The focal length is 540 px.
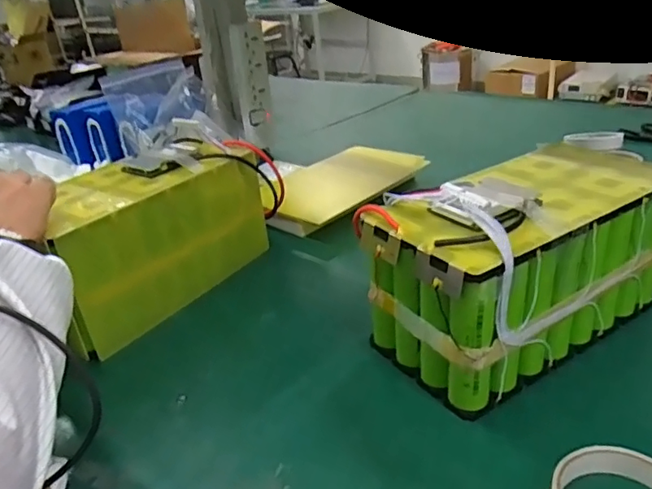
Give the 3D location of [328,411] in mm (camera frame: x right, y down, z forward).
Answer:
(2, 146, 474)

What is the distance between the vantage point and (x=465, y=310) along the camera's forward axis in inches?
15.71

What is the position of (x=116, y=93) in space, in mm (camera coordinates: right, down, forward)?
(-338, -244, 879)

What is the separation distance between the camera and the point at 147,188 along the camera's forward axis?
600 millimetres

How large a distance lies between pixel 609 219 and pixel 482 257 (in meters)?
0.14

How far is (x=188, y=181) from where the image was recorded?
24.01 inches

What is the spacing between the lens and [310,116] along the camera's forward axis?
1.27 metres

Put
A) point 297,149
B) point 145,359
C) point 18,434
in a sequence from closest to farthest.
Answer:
point 18,434, point 145,359, point 297,149

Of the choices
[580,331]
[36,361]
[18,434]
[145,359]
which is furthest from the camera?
[145,359]

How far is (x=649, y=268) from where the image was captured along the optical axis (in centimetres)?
51.6

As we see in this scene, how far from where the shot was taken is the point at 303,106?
1253 millimetres

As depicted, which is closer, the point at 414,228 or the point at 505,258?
the point at 505,258

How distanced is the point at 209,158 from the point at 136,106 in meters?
0.34

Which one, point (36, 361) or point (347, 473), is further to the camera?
point (347, 473)

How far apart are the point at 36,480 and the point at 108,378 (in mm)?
244

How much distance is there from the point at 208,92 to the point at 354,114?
42.2 cm

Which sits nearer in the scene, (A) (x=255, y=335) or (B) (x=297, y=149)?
(A) (x=255, y=335)

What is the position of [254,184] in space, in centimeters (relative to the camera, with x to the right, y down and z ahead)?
(-9.0, -7.6, 68.8)

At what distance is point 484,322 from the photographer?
40.7cm

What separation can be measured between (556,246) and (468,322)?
0.305 ft

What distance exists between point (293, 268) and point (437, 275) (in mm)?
325

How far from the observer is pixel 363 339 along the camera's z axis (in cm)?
55.3

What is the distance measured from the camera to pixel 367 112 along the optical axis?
129.7cm
